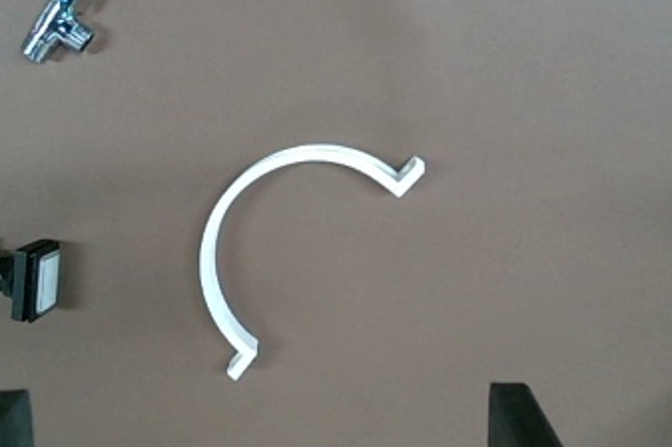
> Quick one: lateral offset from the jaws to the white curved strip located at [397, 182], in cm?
6.7cm to the right or so.
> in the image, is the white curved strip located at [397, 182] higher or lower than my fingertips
In the image, the white curved strip located at [397, 182] appears higher than the fingertips.
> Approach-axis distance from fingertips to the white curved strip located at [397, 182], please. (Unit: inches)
Close to 14.1in.
